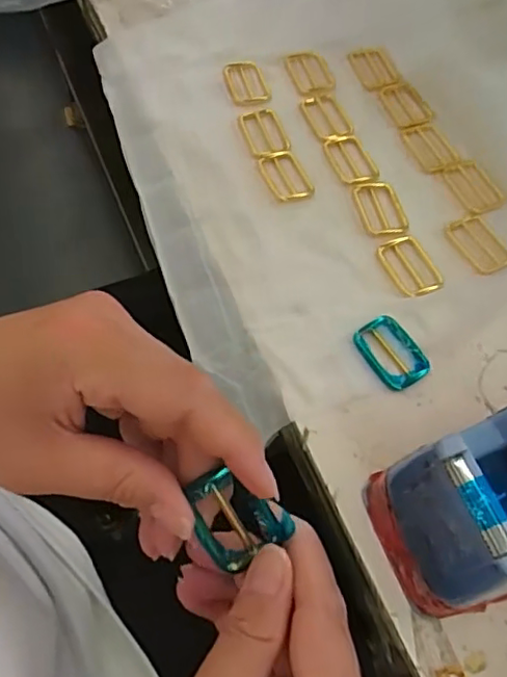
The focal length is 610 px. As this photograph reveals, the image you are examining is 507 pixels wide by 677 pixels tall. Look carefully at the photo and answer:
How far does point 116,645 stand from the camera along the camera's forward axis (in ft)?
1.215

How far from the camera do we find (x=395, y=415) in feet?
1.187

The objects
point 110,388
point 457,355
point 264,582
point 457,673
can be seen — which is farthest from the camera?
point 457,355

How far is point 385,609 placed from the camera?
0.322 metres

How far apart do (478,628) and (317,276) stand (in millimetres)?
211

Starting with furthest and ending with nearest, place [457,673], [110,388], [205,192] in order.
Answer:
[205,192] > [457,673] > [110,388]

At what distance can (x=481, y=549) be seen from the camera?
9.93 inches

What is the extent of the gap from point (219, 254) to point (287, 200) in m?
0.063

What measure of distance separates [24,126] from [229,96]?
75.78 inches

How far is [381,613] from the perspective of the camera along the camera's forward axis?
0.324 metres

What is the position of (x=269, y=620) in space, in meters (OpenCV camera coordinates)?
(0.006, 0.104, 0.238)

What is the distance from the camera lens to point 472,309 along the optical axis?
1.279 ft

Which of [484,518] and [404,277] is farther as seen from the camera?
[404,277]

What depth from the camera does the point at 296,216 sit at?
0.419 meters

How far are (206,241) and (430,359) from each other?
0.163 meters

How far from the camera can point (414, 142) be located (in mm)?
453

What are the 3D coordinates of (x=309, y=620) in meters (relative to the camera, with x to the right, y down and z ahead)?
(0.020, 0.103, 0.235)

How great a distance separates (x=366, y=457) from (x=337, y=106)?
0.276 meters

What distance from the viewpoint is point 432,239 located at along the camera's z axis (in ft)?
1.367

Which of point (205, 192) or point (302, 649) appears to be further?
point (205, 192)

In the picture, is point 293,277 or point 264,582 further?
point 293,277

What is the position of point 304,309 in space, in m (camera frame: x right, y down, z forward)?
(0.032, -0.019, 0.386)

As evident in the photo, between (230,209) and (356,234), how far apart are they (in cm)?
8.8
